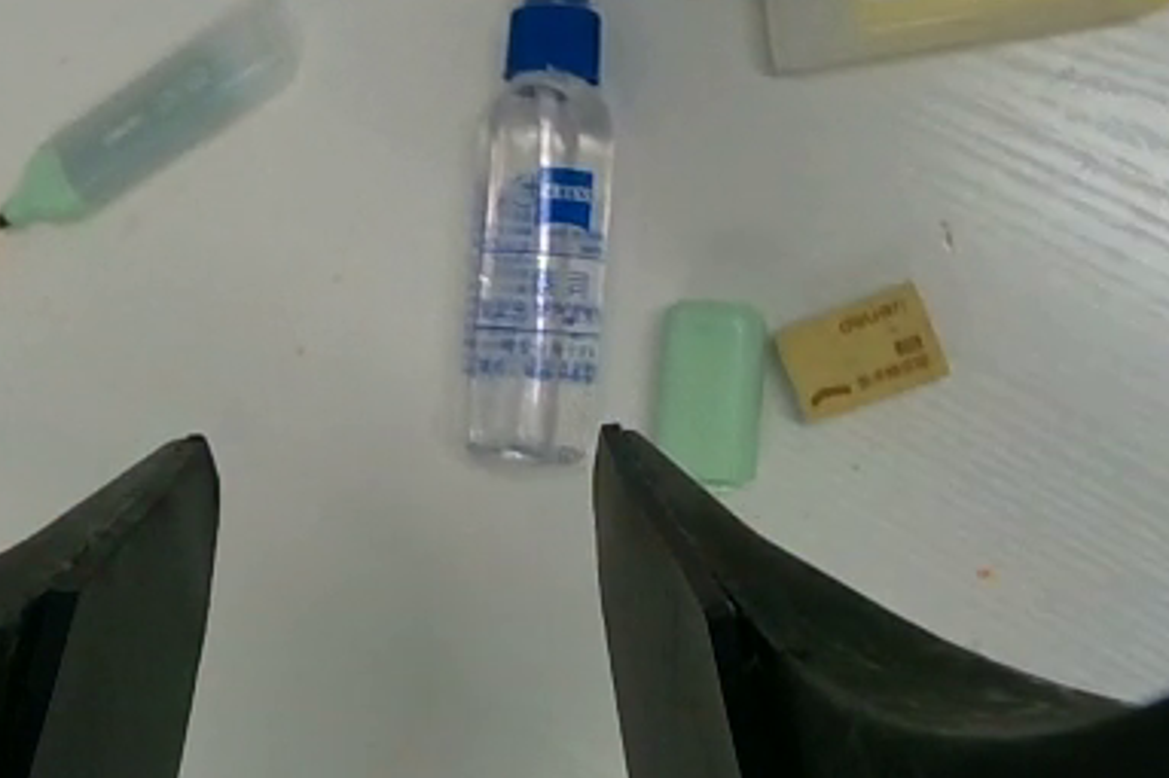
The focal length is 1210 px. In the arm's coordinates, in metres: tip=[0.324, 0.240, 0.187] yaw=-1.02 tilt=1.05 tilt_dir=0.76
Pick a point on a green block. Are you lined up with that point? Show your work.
Green block: at (715, 340)
Where the gripper would land if lowered straight down: (647, 466)
Error right in the image ~ 0.020 m
Error up in the image ~ 0.027 m
Image right, in the arm's axes = (cos(yaw), sin(yaw)) = (cos(-1.02), sin(-1.02)) = (0.523, -0.852)
Image up, in the arm's axes = (-sin(yaw), cos(yaw)) = (0.852, 0.523)
Move = error right * image right + error up * image up = 0.020 * (0.523, -0.852) + 0.027 * (0.852, 0.523) = (0.033, -0.003) m
Target = tip + move = (0.324, 0.240) + (0.033, -0.003) = (0.357, 0.237) m
Distance to move = sqrt(0.033**2 + (-0.003)**2) = 0.033 m
Lined up (within 0.02 m)? 0.033 >= 0.02, so no
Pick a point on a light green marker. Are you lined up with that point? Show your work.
Light green marker: at (239, 65)
Where the gripper would land if lowered straight down: (647, 466)
Error right in the image ~ -0.101 m
Error up in the image ~ 0.107 m
Image right, in the arm's axes = (cos(yaw), sin(yaw)) = (cos(-1.02), sin(-1.02)) = (0.523, -0.852)
Image up, in the arm's axes = (-sin(yaw), cos(yaw)) = (0.852, 0.523)
Move = error right * image right + error up * image up = -0.101 * (0.523, -0.852) + 0.107 * (0.852, 0.523) = (0.038, 0.142) m
Target = tip + move = (0.324, 0.240) + (0.038, 0.142) = (0.362, 0.382) m
Distance to move = sqrt(0.038**2 + 0.142**2) = 0.147 m
Lined up (within 0.02 m)? 0.147 >= 0.02, so no
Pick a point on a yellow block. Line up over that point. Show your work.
Yellow block: at (856, 355)
Where the gripper would land if lowered straight down: (647, 466)
Error right in the image ~ 0.050 m
Error up in the image ~ 0.023 m
Image right, in the arm's axes = (cos(yaw), sin(yaw)) = (cos(-1.02), sin(-1.02)) = (0.523, -0.852)
Image up, in the arm's axes = (-sin(yaw), cos(yaw)) = (0.852, 0.523)
Move = error right * image right + error up * image up = 0.050 * (0.523, -0.852) + 0.023 * (0.852, 0.523) = (0.046, -0.031) m
Target = tip + move = (0.324, 0.240) + (0.046, -0.031) = (0.370, 0.209) m
Distance to move = sqrt(0.046**2 + (-0.031)**2) = 0.055 m
Lined up before moving (within 0.02 m)? 0.055 >= 0.02, so no
